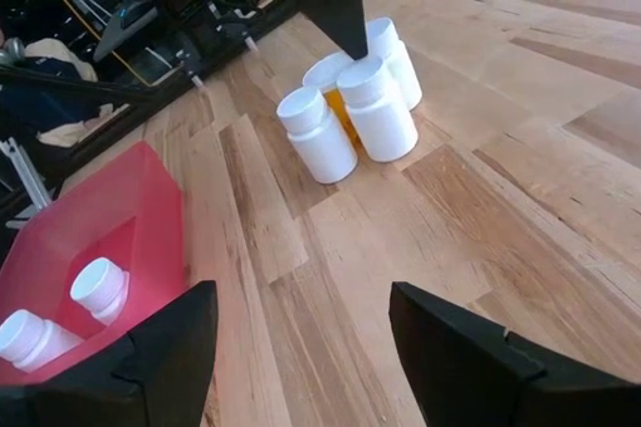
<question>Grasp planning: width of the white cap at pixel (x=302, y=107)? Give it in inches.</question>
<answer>Around 1.4 in across.</answer>
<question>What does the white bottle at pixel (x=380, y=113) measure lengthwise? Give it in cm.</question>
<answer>close to 7.7 cm</answer>
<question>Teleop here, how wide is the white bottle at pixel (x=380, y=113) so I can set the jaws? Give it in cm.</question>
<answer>roughly 3.8 cm</answer>
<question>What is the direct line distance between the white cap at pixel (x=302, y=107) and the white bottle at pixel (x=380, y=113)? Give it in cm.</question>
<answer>Straight line: 5.5 cm.</answer>
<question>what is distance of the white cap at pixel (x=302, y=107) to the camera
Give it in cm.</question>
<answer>29.3 cm or so.</answer>
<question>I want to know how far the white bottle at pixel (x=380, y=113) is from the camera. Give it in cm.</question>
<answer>Maybe 28.7 cm.</answer>
